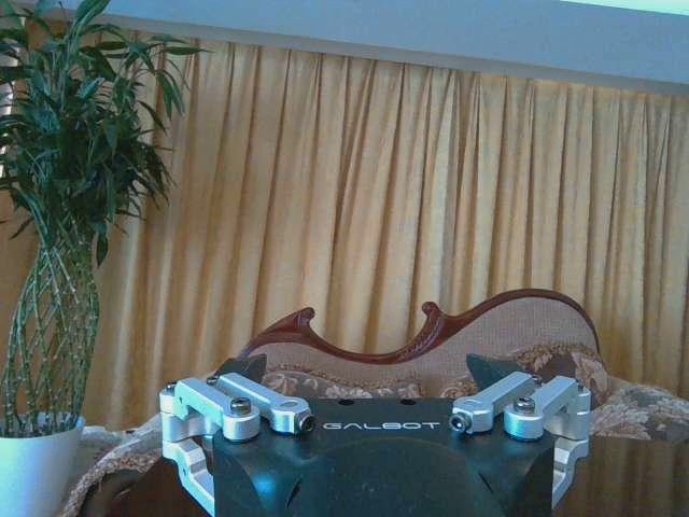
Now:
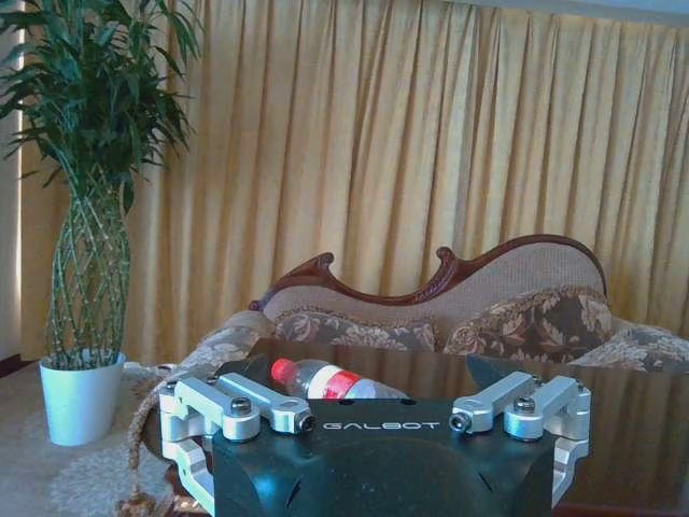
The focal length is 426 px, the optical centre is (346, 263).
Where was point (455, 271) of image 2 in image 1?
[442, 328]
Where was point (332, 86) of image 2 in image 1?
[316, 142]
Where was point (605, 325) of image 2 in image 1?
[601, 385]
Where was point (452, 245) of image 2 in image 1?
[439, 300]
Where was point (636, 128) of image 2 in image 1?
[616, 185]
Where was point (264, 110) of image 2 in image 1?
[248, 164]
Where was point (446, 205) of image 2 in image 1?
[431, 259]
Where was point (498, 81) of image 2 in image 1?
[480, 139]
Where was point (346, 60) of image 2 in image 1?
[330, 118]
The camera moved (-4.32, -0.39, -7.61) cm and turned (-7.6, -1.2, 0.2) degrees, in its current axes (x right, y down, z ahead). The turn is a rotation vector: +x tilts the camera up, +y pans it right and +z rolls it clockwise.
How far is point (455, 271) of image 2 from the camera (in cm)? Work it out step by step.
In image 1: (442, 328)
Lens distortion: small
Corrected for the turn = (442, 328) rotated by (7.6, 1.2, -0.2) degrees = (450, 271)
Disparity in x = 450 − 455 = -5 px, too small to triangulate
Depth ≈ 205.3 cm
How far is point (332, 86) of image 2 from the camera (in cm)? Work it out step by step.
In image 1: (316, 142)
Lens distortion: small
Corrected for the turn = (316, 142) rotated by (7.6, 1.2, -0.2) degrees = (323, 78)
Disparity in x = 323 − 332 = -9 px, too small to triangulate
Depth ≈ 245.5 cm
